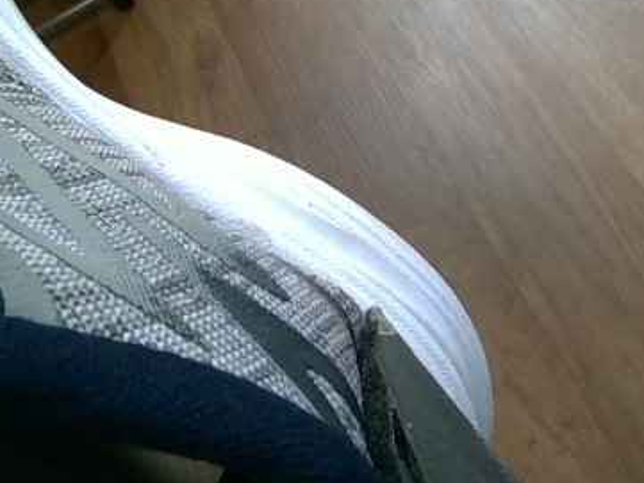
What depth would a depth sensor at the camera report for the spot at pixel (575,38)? Depth: 66.7 cm.
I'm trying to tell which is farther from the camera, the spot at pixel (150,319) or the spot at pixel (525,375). It's the spot at pixel (525,375).
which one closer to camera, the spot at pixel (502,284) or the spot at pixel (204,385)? Closer: the spot at pixel (204,385)
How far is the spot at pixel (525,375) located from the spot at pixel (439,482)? It comes to 60.4 cm.
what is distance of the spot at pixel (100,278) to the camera Roughly 6.8 cm.
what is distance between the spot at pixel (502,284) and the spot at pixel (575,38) approx 24.0 cm
